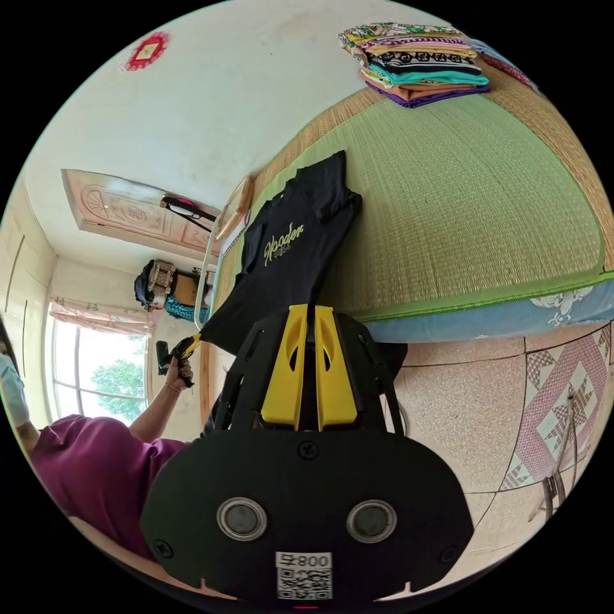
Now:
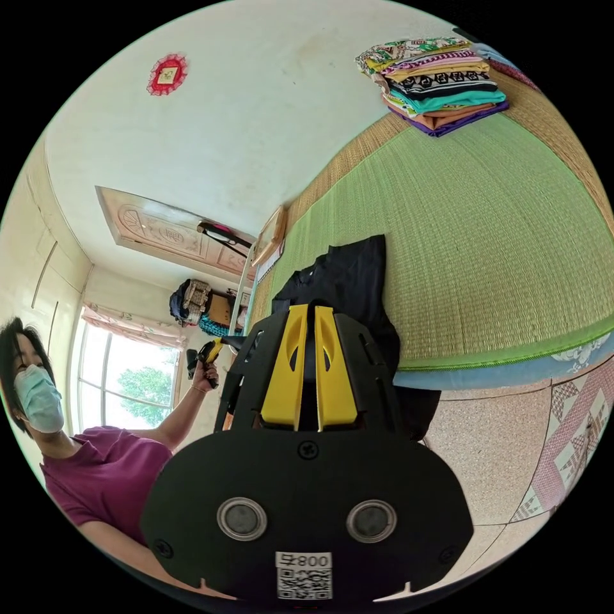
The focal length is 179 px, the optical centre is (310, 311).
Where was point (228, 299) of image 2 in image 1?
[193, 278]
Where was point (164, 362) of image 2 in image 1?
[135, 353]
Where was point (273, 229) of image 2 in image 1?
[238, 199]
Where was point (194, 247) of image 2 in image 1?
[157, 224]
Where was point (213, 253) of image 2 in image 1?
[177, 230]
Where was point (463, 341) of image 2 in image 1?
[436, 285]
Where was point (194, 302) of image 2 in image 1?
[159, 284]
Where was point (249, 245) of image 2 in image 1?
[214, 219]
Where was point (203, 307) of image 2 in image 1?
[168, 289]
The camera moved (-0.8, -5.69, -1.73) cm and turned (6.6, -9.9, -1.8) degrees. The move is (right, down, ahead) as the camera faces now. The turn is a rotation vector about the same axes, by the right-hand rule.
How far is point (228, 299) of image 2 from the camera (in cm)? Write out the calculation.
Same point in image 1: (193, 278)
Lens distortion: too large to triangulate
Estimated depth ≈ 286.1 cm
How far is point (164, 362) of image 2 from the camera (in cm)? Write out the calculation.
Same point in image 1: (135, 353)
Lens distortion: too large to triangulate
Estimated depth ≈ 265.7 cm
